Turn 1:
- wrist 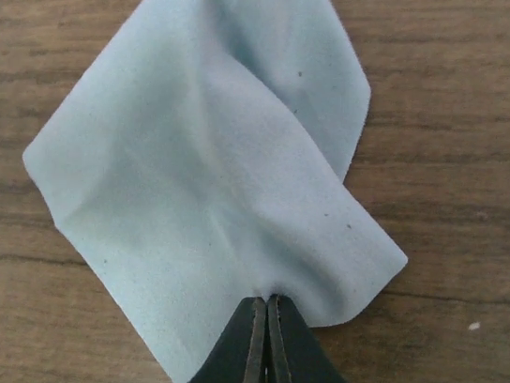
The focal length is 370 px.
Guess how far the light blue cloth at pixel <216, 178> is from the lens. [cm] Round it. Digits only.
10
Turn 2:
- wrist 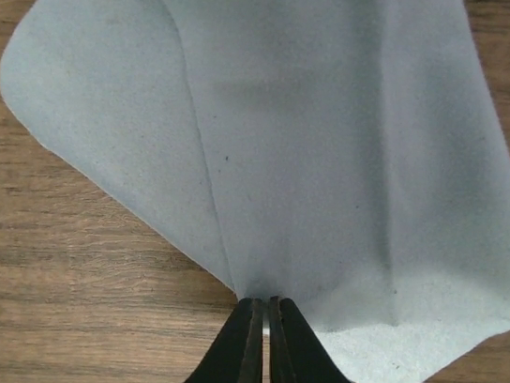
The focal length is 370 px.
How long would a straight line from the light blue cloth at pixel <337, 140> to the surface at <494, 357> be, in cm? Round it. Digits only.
8
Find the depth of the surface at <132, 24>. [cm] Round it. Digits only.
7
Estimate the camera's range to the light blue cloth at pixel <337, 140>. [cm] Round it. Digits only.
8
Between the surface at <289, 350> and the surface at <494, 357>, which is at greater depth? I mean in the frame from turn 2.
surface at <494, 357>
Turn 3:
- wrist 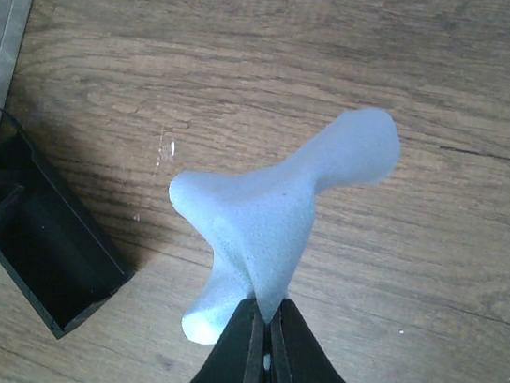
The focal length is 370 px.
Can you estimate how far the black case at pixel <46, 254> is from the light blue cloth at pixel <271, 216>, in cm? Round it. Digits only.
28
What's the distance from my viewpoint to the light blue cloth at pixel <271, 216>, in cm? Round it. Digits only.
10
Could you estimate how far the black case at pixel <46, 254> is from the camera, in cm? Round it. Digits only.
31
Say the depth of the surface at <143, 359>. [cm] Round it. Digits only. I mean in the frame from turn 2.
10
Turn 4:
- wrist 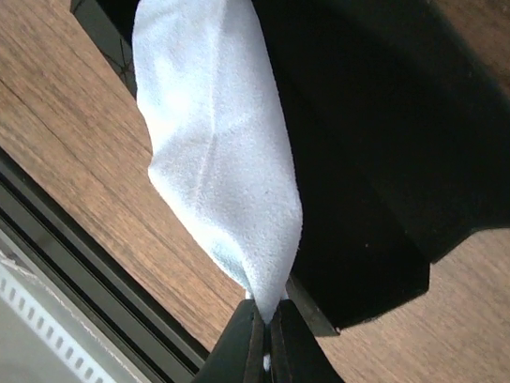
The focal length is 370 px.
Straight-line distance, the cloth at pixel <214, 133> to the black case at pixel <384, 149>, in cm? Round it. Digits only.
7
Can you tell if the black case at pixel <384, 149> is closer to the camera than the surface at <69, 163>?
yes
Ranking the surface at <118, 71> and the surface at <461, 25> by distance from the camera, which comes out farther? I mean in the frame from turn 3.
surface at <118, 71>
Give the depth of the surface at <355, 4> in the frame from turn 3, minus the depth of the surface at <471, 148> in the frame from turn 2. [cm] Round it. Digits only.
16
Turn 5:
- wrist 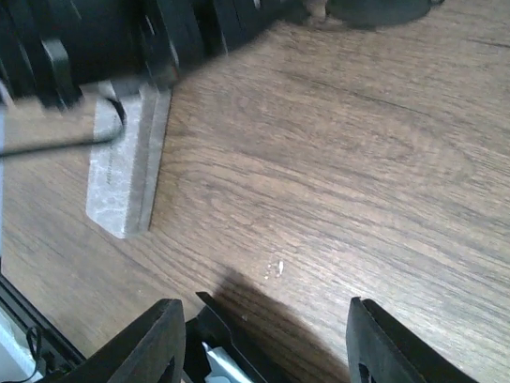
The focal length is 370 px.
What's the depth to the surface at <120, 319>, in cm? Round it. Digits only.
43
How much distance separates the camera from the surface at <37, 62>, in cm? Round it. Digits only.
14
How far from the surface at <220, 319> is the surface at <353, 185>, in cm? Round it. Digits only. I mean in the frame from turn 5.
16
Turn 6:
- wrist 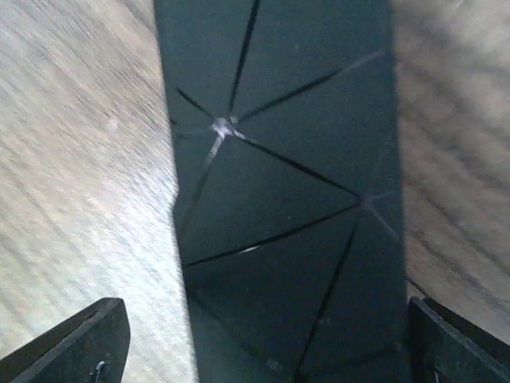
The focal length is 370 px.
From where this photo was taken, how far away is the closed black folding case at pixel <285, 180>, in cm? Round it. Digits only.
7
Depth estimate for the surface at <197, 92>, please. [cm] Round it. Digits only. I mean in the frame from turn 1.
10
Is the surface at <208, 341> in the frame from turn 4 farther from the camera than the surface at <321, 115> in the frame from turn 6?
yes
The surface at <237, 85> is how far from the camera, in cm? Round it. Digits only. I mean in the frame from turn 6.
7
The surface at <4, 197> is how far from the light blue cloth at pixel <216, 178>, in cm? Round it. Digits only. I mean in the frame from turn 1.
7
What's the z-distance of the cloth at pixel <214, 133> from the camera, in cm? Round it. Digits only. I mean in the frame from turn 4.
10
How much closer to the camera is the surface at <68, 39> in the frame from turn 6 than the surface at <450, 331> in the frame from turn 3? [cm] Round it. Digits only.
12
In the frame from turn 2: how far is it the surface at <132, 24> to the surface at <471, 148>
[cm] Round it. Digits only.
8
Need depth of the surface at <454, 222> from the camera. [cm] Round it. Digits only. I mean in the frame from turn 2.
9
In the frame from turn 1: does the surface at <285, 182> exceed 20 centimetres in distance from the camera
no
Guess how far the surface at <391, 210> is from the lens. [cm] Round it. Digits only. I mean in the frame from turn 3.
25
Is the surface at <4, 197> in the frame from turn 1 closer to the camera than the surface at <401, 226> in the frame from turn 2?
no
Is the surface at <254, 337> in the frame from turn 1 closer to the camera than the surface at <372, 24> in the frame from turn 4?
yes
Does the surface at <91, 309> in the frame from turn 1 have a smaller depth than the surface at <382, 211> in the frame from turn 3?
yes
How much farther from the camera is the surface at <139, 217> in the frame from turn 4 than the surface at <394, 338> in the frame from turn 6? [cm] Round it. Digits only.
13
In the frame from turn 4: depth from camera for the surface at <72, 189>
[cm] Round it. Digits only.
22
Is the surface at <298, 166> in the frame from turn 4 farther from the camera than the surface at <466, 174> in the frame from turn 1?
yes
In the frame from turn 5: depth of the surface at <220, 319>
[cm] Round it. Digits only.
31
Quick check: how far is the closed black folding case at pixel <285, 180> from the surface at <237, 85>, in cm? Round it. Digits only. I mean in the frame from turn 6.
2
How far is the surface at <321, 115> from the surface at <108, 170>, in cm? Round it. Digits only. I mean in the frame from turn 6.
9
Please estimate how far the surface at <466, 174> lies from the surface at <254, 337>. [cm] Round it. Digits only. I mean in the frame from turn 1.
7
